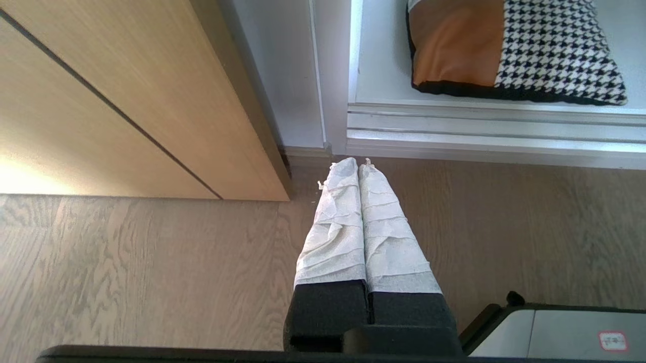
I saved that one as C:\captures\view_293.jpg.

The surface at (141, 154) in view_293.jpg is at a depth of 51cm.
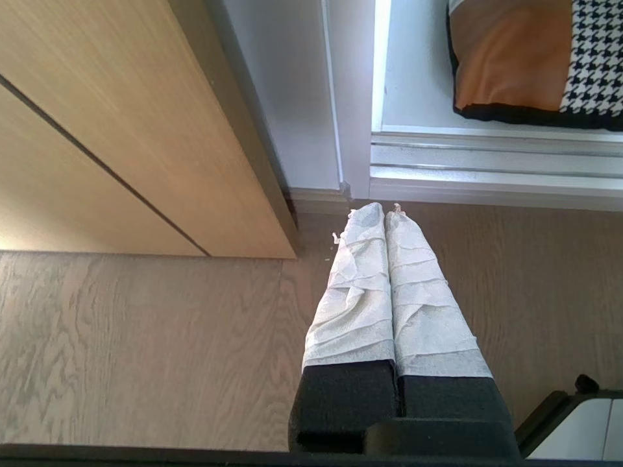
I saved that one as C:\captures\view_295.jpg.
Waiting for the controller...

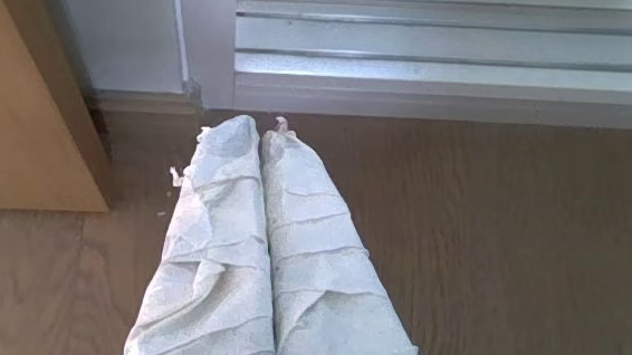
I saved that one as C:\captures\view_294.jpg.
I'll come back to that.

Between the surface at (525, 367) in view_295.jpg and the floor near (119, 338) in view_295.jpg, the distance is 68cm.
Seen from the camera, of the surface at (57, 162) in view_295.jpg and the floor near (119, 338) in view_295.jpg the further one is the floor near (119, 338) in view_295.jpg.
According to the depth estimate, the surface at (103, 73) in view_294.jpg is 67cm from the camera.
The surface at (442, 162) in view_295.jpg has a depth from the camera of 73cm.
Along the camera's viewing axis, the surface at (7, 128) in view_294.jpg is 50cm out.
